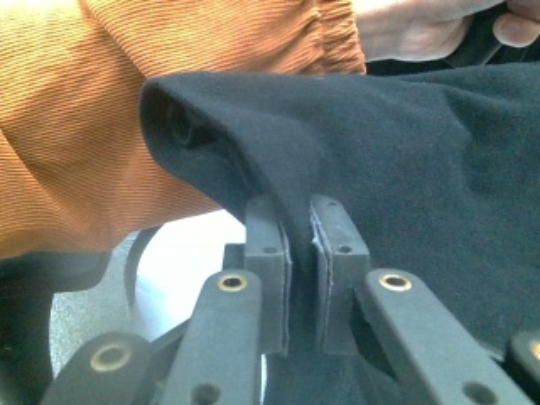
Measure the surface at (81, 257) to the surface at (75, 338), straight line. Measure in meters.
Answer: Roughly 0.888 meters.
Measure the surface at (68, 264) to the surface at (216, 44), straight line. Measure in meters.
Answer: Roughly 0.226 meters.
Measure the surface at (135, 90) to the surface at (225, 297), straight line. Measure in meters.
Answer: Roughly 0.159 meters.
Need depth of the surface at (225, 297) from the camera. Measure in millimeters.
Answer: Roughly 67 millimeters.
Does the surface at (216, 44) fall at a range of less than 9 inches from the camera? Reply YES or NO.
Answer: YES.
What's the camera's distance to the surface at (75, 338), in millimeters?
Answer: Roughly 1020 millimeters.
